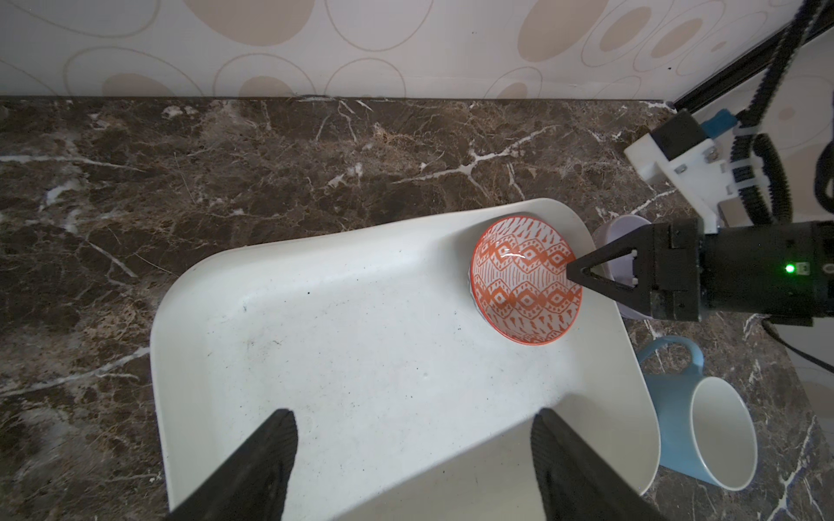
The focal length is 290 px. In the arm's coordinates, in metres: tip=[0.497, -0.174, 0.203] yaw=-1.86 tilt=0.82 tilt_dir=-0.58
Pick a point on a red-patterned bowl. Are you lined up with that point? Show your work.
Red-patterned bowl: pixel (528, 299)
Where the gripper would land, going straight down: (348, 387)
Offset right in the picture ~ 0.175 m
Offset up in the picture ~ 0.077 m
Picture right, in the arm's axes = (cos(yaw), sin(yaw)) = (cos(-1.86), sin(-1.86)) = (-0.285, -0.958)
Picture up, in the arm's axes = (-sin(yaw), cos(yaw)) = (0.958, -0.285)
Move = offset right * picture right + offset up * picture up = 0.175 * (-0.285, -0.958) + 0.077 * (0.958, -0.285) = (0.024, -0.190) m
New position = tip + move = (0.497, -0.174) + (0.024, -0.190) = (0.521, -0.364) m
Distance to move = sqrt(0.024**2 + (-0.190)**2) = 0.192 m
Lined up (within 0.02 m)? 0.192 >= 0.02, so no
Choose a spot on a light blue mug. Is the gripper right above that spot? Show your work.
Light blue mug: pixel (708, 433)
Where the gripper would land, going straight down: (348, 387)
Offset right in the picture ~ 0.337 m
Offset up in the picture ~ -0.043 m
Picture right, in the arm's axes = (cos(yaw), sin(yaw)) = (cos(-1.86), sin(-1.86)) = (-0.285, -0.958)
Picture up, in the arm's axes = (-sin(yaw), cos(yaw)) = (0.958, -0.285)
Move = offset right * picture right + offset up * picture up = 0.337 * (-0.285, -0.958) + (-0.043) * (0.958, -0.285) = (-0.137, -0.311) m
New position = tip + move = (0.497, -0.174) + (-0.137, -0.311) = (0.360, -0.485) m
Distance to move = sqrt((-0.137)**2 + (-0.311)**2) = 0.340 m
Lined up (within 0.02 m)? 0.340 >= 0.02, so no
